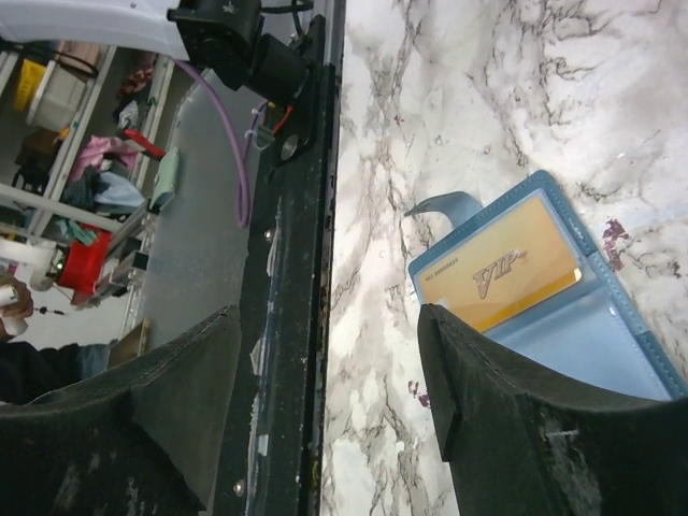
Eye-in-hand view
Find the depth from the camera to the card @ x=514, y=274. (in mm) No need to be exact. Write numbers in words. two hundred nineteen millimetres
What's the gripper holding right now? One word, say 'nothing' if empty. Nothing
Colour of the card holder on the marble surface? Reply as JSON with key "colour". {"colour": "blue"}
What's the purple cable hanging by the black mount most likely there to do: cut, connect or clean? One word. Connect
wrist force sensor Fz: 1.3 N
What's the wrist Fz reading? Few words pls 1.3 N
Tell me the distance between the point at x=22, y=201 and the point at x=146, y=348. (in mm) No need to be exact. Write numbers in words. one thousand five hundred thirty-nine millimetres
